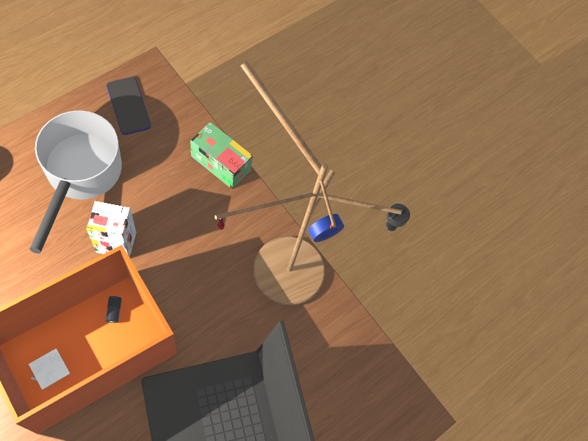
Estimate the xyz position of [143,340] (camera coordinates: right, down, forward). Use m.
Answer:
(-0.306, 0.245, 1.424)

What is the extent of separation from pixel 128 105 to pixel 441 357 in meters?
1.444

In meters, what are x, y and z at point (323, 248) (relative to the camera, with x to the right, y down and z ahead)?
(0.110, 0.101, 2.572)

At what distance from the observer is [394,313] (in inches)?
98.69

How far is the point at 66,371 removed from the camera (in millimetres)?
1375

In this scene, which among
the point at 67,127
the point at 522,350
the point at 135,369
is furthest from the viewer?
the point at 522,350

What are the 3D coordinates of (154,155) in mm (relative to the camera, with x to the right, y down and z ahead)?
(-317, -148, 1591)

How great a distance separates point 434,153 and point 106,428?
5.994ft

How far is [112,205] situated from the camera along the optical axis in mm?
1386

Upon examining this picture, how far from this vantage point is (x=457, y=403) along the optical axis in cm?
240.8

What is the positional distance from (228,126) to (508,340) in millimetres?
1319

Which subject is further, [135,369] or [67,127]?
[67,127]

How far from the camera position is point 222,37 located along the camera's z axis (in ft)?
9.443

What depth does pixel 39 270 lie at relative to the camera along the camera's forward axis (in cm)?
145.8

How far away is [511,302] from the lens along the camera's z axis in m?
2.576

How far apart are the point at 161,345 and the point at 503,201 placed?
71.52 inches

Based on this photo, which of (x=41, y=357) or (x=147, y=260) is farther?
(x=147, y=260)

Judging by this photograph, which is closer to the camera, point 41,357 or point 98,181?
point 41,357

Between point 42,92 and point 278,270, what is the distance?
1.617 metres

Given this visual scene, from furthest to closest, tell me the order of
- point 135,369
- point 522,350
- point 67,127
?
point 522,350 > point 67,127 > point 135,369

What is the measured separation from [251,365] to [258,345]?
0.048m

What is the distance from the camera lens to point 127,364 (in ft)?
4.174

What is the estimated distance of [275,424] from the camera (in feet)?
4.503
